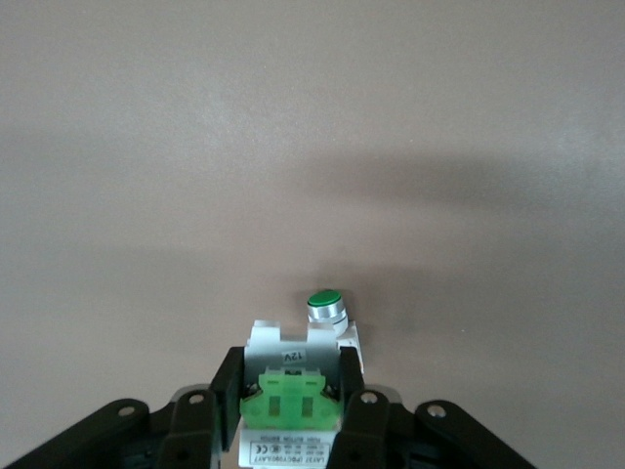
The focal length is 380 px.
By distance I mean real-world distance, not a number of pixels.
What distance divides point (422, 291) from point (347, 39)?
0.608ft

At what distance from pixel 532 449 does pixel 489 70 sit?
0.296 meters

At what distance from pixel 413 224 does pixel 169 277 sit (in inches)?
7.55

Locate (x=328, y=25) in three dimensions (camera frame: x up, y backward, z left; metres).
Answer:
(0.141, -0.249, -0.009)

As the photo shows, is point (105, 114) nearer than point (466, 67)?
No

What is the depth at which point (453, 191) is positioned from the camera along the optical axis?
0.876 ft

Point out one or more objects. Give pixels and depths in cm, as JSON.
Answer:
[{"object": "green button", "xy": [289, 405], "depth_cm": 13.6}]

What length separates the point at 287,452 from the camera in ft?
0.448

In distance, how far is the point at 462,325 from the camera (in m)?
0.289

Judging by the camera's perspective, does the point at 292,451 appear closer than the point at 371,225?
Yes

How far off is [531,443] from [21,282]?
43.8cm

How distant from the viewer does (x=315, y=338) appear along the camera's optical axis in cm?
14.8

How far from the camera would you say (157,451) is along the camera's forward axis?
0.346 ft

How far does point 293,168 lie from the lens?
272 millimetres

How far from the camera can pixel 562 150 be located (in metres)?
0.255

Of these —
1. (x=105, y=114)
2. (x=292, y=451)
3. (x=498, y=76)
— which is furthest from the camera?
(x=105, y=114)

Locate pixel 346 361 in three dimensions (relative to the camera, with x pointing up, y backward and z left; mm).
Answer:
(-47, -147, -12)

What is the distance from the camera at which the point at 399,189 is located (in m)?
0.269
